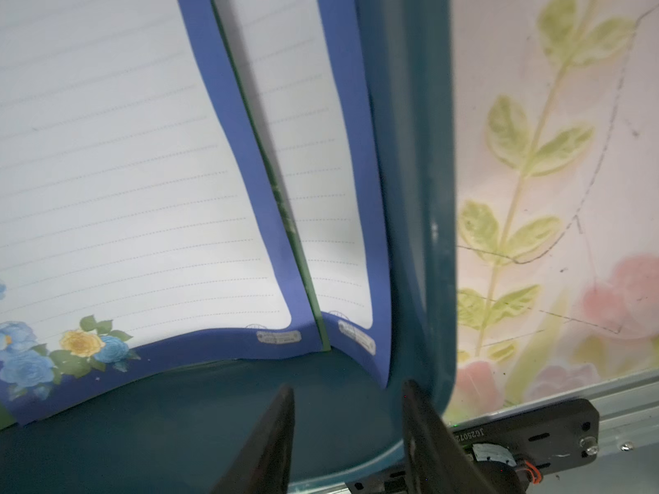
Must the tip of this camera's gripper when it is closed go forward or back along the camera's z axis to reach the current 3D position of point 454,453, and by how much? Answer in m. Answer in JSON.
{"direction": "back", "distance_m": 0.032}

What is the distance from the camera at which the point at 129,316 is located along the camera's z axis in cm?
14.9

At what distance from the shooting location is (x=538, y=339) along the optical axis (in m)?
0.17

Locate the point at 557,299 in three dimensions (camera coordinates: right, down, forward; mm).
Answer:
(138, 29, 160)

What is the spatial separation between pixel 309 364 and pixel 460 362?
0.10 metres

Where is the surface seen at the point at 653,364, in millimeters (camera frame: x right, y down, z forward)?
(231, 79, 186)

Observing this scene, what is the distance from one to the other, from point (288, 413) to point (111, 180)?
111 mm

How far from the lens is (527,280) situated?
154 mm

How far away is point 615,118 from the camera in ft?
0.39

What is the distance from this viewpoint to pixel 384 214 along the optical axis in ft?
0.35

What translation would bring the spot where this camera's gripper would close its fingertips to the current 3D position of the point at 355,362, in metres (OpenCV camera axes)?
(0.007, 0.004, 0.040)

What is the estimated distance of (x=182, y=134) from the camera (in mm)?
109

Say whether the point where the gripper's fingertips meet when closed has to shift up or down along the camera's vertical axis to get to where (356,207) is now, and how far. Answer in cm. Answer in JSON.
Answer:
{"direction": "up", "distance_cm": 6.4}

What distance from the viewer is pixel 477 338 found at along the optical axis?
17.1 centimetres

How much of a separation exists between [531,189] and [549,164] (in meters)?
0.01

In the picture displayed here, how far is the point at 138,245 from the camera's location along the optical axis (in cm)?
13.2

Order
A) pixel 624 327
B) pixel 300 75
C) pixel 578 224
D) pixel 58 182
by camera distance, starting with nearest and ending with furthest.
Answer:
pixel 300 75 → pixel 58 182 → pixel 578 224 → pixel 624 327

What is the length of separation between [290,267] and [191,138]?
0.206 feet

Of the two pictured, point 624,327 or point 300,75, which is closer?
point 300,75

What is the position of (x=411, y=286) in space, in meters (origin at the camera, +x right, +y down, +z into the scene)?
(0.032, 0.014, 0.105)

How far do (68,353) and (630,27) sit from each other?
11.67 inches

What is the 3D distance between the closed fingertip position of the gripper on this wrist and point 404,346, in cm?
3.4

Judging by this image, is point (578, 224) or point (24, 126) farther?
point (578, 224)

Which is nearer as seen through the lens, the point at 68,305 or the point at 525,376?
the point at 68,305

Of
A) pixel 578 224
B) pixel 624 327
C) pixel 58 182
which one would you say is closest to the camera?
pixel 58 182

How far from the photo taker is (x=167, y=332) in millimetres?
153

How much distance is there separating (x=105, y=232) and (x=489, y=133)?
0.18m
